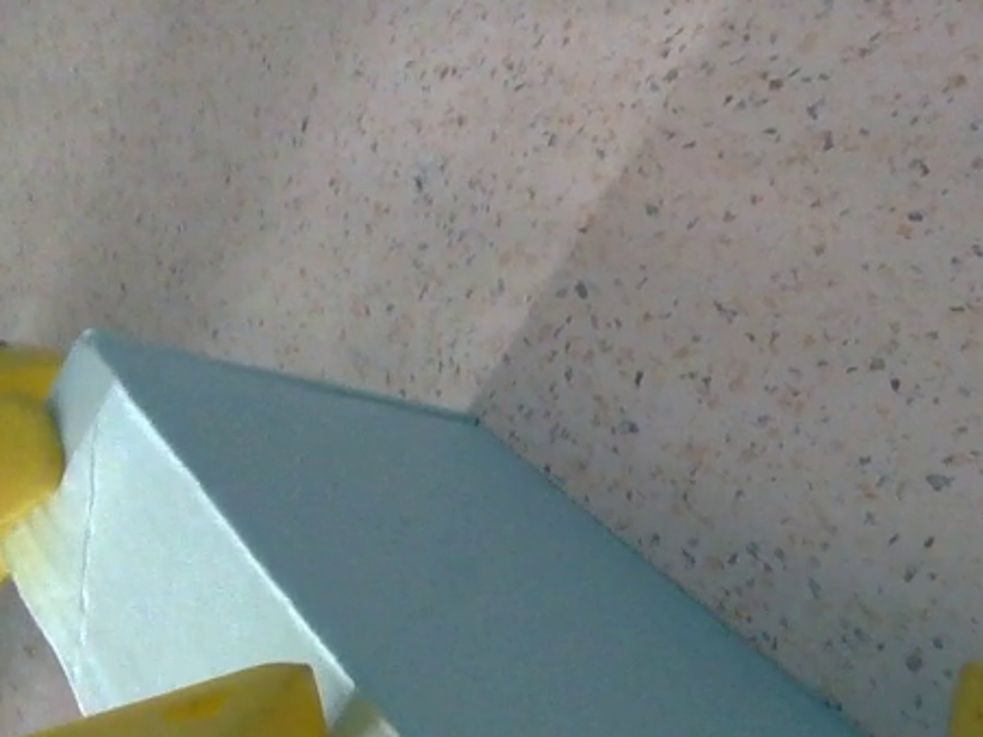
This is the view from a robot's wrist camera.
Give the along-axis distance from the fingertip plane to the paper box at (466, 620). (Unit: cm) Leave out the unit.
2.5
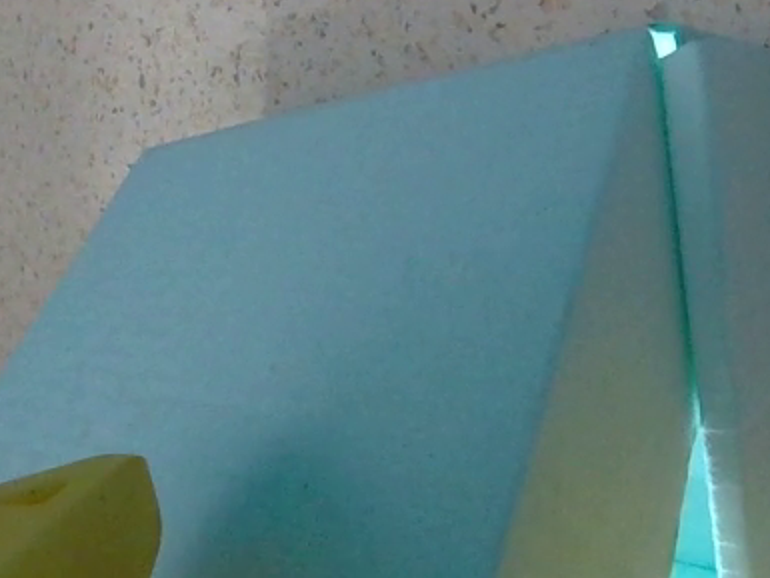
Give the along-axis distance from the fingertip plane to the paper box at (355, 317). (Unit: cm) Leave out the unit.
2.4
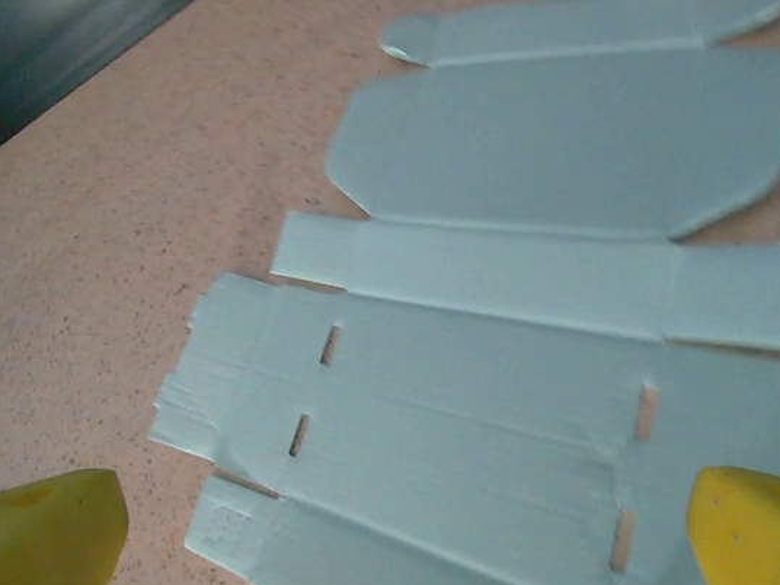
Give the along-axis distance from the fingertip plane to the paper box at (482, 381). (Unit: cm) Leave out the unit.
13.0
